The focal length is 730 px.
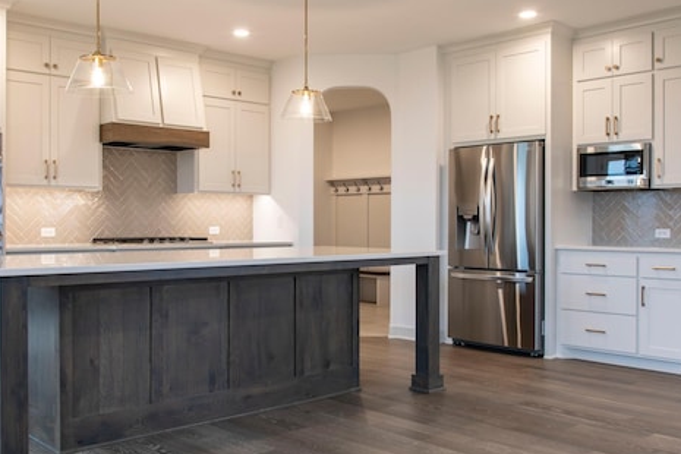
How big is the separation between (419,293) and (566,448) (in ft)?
4.66

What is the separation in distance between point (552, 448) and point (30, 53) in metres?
4.48

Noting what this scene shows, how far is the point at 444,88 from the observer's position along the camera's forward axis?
6392mm

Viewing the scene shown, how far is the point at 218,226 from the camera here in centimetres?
690

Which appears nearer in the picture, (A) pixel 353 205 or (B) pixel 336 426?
(B) pixel 336 426

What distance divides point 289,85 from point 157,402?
3974 millimetres

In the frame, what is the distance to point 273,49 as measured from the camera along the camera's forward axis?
6.48 metres

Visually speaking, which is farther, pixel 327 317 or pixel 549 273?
pixel 549 273

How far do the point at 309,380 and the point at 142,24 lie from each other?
3.16 m

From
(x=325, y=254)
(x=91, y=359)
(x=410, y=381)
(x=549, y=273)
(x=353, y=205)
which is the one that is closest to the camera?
(x=91, y=359)

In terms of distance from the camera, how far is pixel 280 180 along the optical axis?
6876 millimetres

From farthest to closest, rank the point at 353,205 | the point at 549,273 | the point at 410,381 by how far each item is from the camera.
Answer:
the point at 353,205
the point at 549,273
the point at 410,381

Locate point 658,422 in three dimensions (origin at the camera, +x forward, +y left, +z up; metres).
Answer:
(3.85, -1.66, -1.02)

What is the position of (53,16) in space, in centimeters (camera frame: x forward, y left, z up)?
(540, 213, 155)

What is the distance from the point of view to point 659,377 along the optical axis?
5045 millimetres

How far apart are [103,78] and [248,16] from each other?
2287 millimetres

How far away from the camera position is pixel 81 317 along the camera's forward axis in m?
3.22

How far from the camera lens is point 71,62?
221 inches

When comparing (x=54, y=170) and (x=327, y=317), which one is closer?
(x=327, y=317)

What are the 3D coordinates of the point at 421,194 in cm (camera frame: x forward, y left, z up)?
(640, -70, 28)

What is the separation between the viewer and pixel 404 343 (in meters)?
6.22

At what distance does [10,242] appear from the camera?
216 inches

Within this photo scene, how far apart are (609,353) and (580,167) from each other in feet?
4.75
